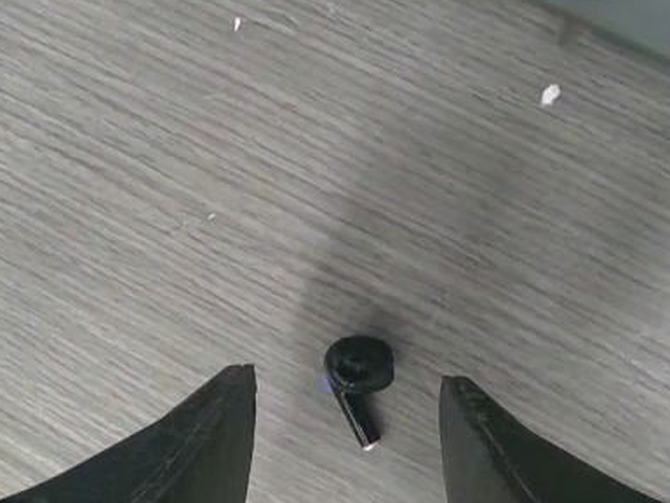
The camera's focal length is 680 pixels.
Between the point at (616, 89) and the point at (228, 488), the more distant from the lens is the point at (616, 89).
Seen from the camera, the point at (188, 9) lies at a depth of eighteen centimetres.
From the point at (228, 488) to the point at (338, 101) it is ten centimetres.
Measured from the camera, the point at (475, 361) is seventeen centimetres away.
